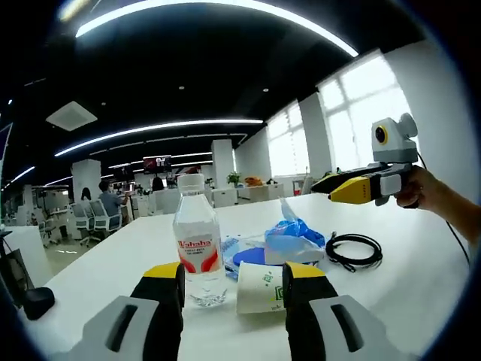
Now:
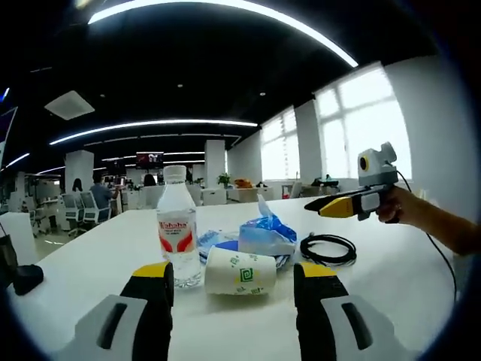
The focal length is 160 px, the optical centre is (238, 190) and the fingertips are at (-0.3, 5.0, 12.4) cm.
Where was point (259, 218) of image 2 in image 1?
[284, 223]
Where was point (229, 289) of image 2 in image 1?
[263, 308]
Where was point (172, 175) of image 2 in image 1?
[188, 186]
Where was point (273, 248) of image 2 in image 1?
[301, 255]
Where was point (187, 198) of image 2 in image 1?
[207, 210]
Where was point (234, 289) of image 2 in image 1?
[268, 308]
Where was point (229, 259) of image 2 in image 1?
[262, 277]
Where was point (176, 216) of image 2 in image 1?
[198, 232]
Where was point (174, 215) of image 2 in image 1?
[195, 231]
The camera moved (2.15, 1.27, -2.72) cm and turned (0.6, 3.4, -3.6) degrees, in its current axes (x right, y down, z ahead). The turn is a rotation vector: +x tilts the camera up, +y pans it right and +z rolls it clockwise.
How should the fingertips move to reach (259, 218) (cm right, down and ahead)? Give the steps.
In image 1: (284, 223)
Lens distortion: too large to triangulate
Depth: about 29.0 cm
Right of the camera: about 3.9 cm
Down from the camera: about 5.3 cm
From the fingertips = (right, down, depth) - fingertips = (3.9, 5.3, 29.0) - (-0.3, 5.0, 12.4) = (4.2, 0.3, 16.6) cm
Between the fingers? no
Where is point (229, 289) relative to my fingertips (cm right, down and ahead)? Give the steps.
In image 1: (263, 308)
Lens distortion: too large to triangulate
Depth: about 16.2 cm
Right of the camera: about -1.0 cm
Down from the camera: about 11.6 cm
From the fingertips = (right, down, depth) - fingertips = (-1.0, 11.6, 16.2) - (-0.3, 5.0, 12.4) = (-0.7, 6.6, 3.8) cm
Between the fingers? no
